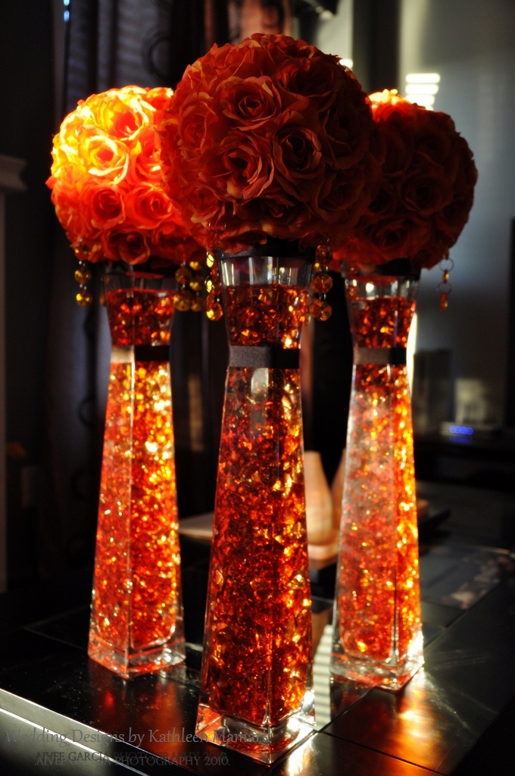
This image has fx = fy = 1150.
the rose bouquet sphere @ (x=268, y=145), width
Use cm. 20.7 centimetres.
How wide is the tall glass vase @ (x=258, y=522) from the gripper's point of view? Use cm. 8.8 centimetres.
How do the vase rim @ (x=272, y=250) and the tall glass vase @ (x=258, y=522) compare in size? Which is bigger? The tall glass vase.
